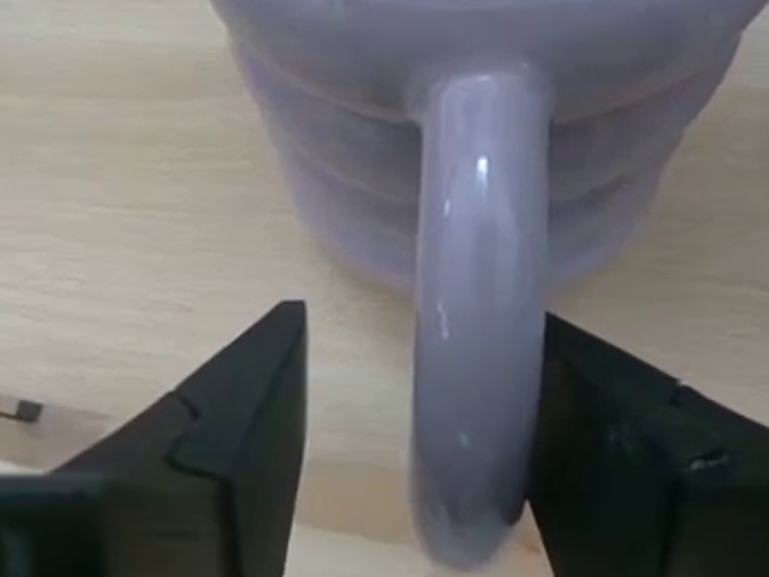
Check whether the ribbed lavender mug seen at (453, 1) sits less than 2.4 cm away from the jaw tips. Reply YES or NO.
NO
